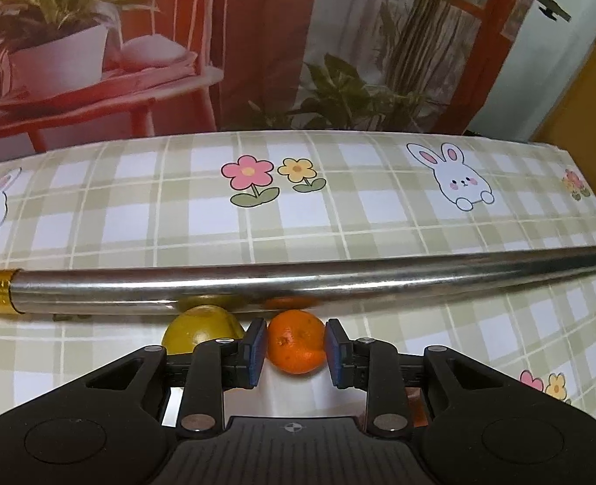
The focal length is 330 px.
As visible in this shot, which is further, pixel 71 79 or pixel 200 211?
pixel 71 79

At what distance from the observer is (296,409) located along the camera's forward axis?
168mm

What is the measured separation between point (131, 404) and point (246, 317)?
13.0cm

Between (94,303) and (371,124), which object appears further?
(371,124)

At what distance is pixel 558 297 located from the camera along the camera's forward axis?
236 mm

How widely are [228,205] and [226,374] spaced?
0.157 m

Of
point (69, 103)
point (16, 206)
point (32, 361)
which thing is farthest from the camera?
point (69, 103)

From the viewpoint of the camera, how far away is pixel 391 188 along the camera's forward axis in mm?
270

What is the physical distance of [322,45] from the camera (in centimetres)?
39.7

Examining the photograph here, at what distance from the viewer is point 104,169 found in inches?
9.44

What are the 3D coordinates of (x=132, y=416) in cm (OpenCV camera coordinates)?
(-3.6, 3.7, 5.7)

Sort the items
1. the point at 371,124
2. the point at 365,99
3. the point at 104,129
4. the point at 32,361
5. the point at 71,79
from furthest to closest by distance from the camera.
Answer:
the point at 371,124
the point at 365,99
the point at 104,129
the point at 71,79
the point at 32,361

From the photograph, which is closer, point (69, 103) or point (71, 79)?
point (71, 79)

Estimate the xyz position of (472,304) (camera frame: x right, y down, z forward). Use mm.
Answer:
(133, 46, 220)

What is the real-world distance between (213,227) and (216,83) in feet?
0.949

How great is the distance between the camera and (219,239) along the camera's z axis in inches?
8.66

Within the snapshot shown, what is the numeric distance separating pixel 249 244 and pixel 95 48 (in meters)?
0.334

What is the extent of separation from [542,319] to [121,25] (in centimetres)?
53.8

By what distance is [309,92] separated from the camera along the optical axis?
0.464 meters

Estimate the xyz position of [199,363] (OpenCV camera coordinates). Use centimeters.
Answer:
(-2.8, 3.4, 8.6)

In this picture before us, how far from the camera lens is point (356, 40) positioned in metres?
0.397

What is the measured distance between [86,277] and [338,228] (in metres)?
0.174

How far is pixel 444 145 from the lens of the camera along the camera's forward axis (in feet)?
1.075
